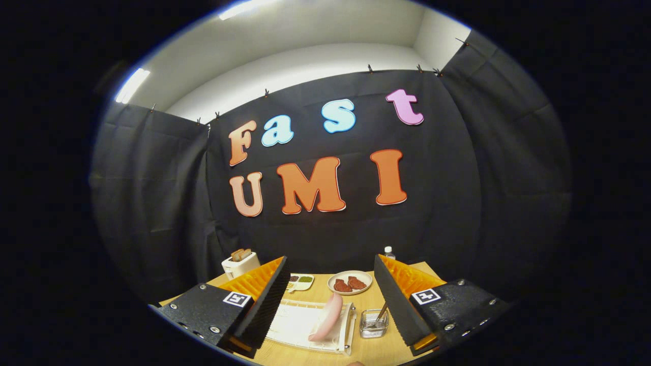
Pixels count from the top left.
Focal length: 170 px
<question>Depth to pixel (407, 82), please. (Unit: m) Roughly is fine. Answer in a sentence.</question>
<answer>That's 0.74 metres.</answer>
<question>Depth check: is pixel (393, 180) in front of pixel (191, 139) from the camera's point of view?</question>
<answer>Yes.</answer>
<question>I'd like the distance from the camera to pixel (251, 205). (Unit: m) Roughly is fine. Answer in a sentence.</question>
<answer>It's roughly 0.92 metres from the lens.</answer>
